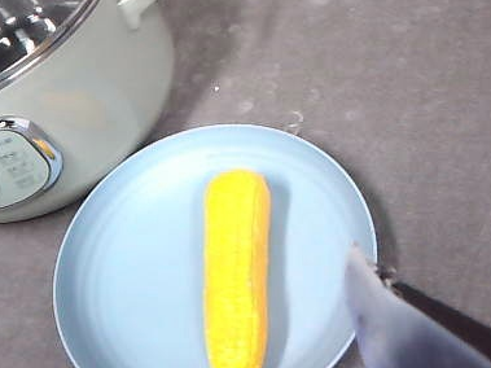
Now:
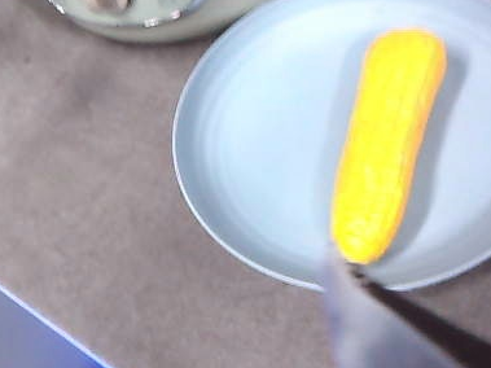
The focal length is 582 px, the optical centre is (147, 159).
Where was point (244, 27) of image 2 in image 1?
[101, 191]
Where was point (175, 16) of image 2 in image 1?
[36, 193]
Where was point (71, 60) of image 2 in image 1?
out of view
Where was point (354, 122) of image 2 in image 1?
[207, 259]
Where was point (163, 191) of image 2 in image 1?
[56, 361]
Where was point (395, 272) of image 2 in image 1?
out of view
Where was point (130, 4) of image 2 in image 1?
out of view
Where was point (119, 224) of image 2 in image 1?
out of view
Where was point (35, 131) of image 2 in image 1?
out of view
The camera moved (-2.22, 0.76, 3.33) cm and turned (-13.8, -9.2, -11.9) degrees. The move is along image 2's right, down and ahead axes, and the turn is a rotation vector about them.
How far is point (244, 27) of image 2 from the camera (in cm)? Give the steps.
In image 1: (101, 191)
Lens distortion: small
Corrected for the turn = (101, 191) rotated by (13.8, 9.2, 11.9) degrees = (204, 50)
Disparity in x = 204 - 244 = -40 px
Pixels from centre = 204 - 147 = 57 px
Depth = (focal length * move right - pixels from centre * move ahead) / disparity = (582 * (-2.22) - 57 * 3.33) / (-40) = (-1292.04 - 189.81) / (-40) = -1481.85 / (-40) = 37.0 cm
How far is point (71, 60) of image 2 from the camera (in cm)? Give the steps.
In image 1: out of view, so can't triangulate
Depth: about 45.3 cm
